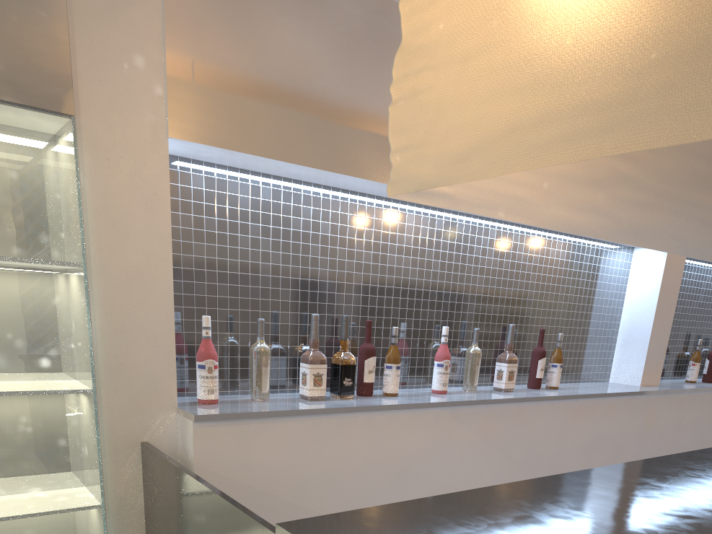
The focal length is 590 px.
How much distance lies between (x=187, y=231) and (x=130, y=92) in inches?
10.4

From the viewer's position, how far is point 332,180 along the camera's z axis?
1.47m

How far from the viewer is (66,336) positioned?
106cm

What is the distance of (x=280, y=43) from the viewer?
1.34 metres

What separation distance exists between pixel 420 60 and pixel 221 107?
2.10 feet

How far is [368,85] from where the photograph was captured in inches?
57.2

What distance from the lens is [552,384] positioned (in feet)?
6.22

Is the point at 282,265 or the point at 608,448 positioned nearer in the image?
the point at 282,265

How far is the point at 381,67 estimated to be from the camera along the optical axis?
4.83ft

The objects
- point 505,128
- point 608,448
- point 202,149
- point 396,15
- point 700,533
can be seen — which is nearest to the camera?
point 505,128

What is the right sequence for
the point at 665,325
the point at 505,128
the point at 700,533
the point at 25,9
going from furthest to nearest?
the point at 665,325
the point at 25,9
the point at 700,533
the point at 505,128

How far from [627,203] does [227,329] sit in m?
0.82

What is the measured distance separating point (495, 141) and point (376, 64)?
0.90m

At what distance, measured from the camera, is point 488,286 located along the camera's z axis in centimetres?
186

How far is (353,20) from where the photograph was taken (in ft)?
4.70

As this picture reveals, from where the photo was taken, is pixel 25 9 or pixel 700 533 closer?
pixel 700 533

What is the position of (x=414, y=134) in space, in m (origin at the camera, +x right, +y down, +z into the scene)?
(0.06, -0.12, 0.71)

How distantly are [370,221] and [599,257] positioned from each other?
0.97 meters

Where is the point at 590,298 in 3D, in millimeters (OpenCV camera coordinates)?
(807, 106, 2159)

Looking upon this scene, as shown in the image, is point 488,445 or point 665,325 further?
point 665,325

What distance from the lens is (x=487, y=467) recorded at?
1.58 meters

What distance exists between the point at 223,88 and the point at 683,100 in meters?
0.93

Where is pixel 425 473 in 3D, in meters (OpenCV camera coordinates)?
(0.18, 0.50, 1.45)
